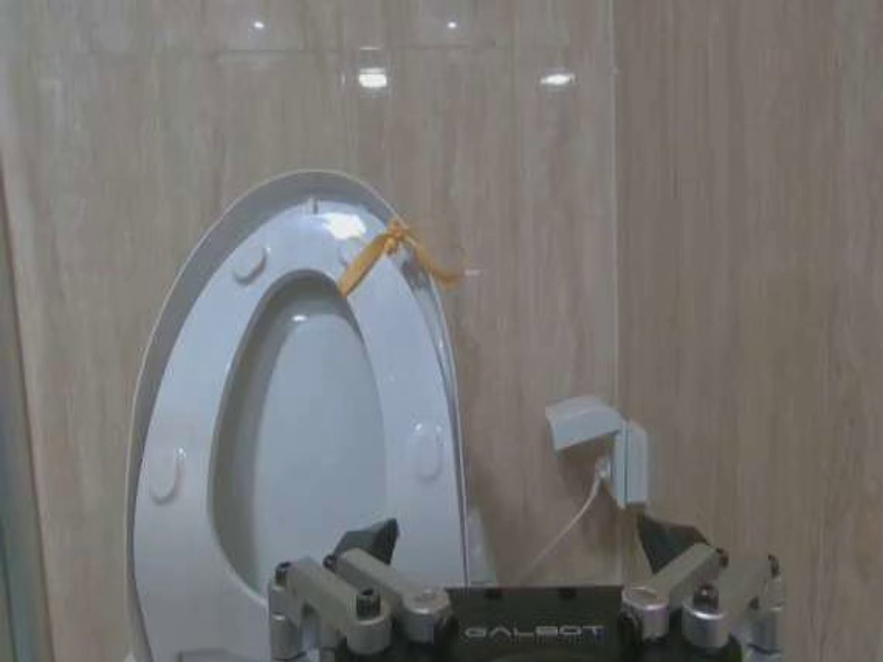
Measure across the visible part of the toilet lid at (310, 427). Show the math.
Real size: about 36.0 cm
Endpoints: (133, 433), (458, 422)
Size in pixels = sqrt((458 - 133)^2 + (433 - 422)^2) = 325 px
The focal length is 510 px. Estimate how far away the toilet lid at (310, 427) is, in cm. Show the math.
Depth = focal length * real size / size in pixels = 510 * 36.0 / 325 = 56.5 cm
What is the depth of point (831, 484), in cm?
40.2
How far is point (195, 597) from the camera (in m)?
0.56
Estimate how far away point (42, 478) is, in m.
0.90
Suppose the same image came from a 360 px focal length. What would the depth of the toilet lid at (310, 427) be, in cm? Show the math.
Depth = focal length * real size / size in pixels = 360 * 36.0 / 325 = 39.9 cm
